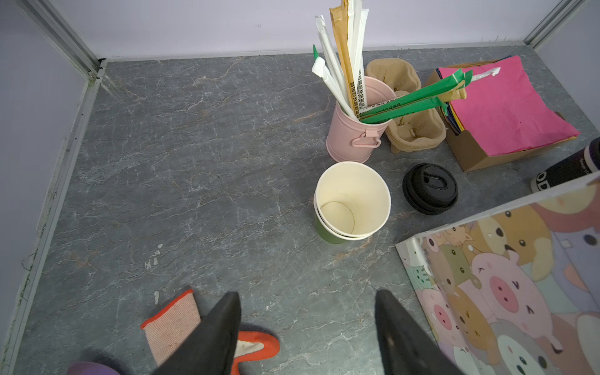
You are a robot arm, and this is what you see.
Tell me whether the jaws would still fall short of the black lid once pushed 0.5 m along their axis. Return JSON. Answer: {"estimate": false}
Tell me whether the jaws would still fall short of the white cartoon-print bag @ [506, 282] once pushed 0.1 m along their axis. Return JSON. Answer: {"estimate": false}
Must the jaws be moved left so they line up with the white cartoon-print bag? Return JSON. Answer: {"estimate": false}
